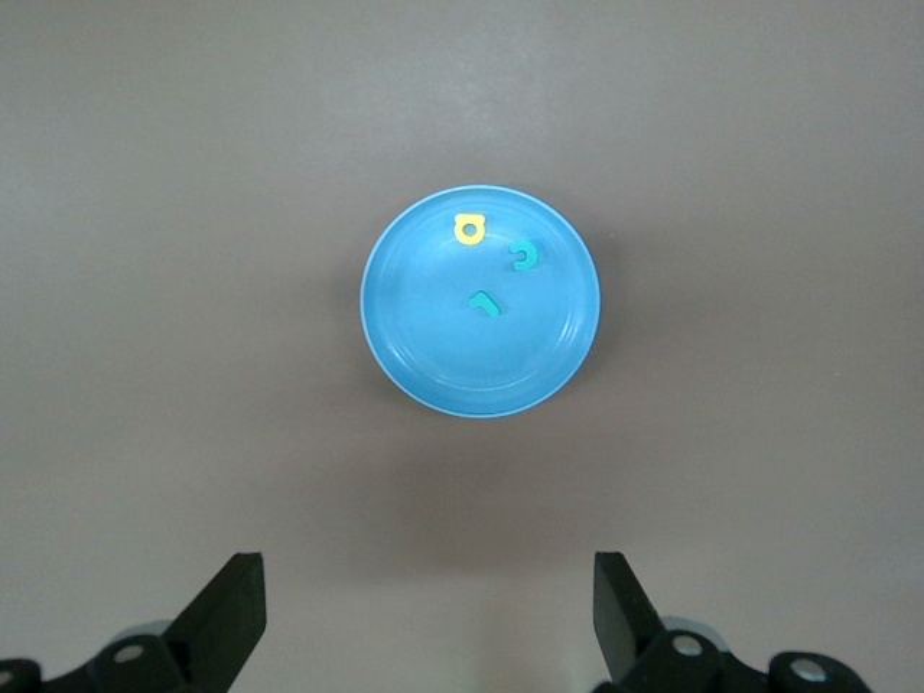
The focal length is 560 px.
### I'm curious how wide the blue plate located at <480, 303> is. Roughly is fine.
8 inches

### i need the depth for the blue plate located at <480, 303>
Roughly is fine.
19 inches

